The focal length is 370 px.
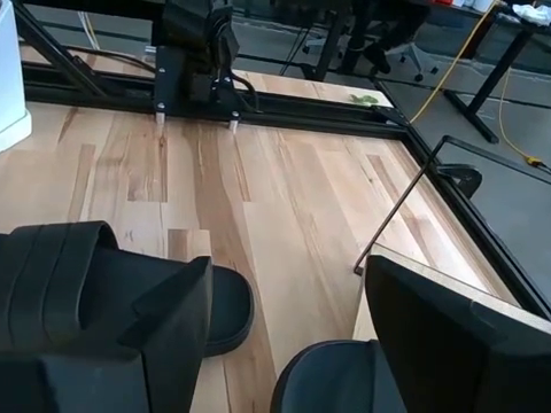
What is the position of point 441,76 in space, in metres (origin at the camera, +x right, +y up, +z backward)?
(1.810, 1.426, -4.133)

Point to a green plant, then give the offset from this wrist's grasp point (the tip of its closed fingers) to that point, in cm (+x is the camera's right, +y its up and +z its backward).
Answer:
(364, 100), offset (17.4, 23.5, -65.3)

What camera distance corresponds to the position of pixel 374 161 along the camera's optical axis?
61.2cm

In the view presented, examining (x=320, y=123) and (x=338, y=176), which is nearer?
(x=338, y=176)

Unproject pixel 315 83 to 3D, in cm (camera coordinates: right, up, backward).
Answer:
(8.0, 25.1, -76.2)

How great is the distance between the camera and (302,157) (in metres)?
0.562

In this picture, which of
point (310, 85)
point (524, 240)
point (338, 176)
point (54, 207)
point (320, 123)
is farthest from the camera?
point (524, 240)

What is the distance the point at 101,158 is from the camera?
1.458 ft

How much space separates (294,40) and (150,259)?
3830mm

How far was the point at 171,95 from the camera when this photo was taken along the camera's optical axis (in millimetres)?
536

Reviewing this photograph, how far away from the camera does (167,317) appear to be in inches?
2.63

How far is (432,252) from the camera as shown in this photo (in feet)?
1.595

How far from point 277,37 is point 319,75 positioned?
99.6cm

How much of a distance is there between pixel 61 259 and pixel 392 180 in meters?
0.471

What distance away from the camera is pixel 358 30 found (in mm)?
3338

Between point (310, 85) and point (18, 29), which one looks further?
point (310, 85)

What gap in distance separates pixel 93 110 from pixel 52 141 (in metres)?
0.086

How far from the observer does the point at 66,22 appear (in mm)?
2277
